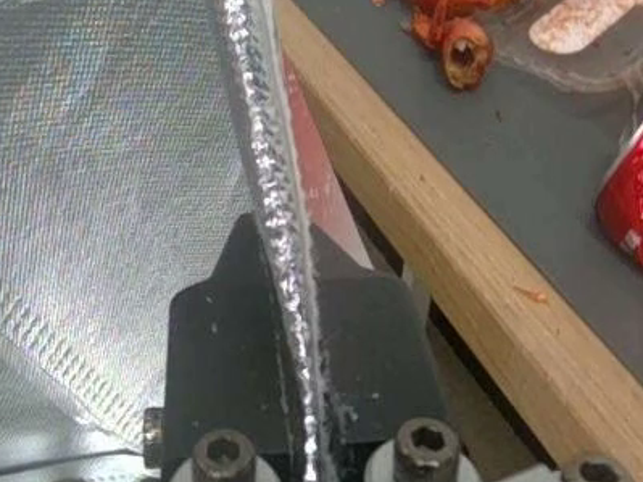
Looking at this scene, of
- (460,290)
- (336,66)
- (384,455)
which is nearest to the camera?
(384,455)

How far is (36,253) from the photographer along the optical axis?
193 millimetres

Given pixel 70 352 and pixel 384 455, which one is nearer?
pixel 384 455

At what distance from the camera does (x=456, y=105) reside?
16.48 inches

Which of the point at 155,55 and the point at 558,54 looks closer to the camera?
the point at 155,55

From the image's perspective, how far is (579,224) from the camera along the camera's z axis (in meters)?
0.358

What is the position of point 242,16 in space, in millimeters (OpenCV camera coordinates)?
(-12, -25, 119)

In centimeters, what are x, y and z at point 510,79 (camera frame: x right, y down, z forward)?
(9.9, -6.5, 44.4)

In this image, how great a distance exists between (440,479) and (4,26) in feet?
0.429

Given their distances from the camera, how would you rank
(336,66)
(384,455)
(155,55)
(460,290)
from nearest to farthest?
(384,455) → (155,55) → (460,290) → (336,66)

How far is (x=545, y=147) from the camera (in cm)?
39.6

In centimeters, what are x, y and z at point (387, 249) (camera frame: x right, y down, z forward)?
(2.9, 0.3, 36.8)

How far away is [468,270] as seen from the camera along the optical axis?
0.326 m

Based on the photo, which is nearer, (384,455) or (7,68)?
(384,455)

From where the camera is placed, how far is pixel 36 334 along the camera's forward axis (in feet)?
0.658

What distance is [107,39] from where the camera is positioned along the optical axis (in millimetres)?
174

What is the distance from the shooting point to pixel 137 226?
0.189 m

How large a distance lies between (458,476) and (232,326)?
3.7cm

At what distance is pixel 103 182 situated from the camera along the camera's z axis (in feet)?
0.611

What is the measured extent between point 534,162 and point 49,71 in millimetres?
264

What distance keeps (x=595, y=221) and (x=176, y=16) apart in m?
0.241

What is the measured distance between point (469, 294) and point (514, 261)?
0.027 metres

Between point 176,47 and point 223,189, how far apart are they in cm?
2.7
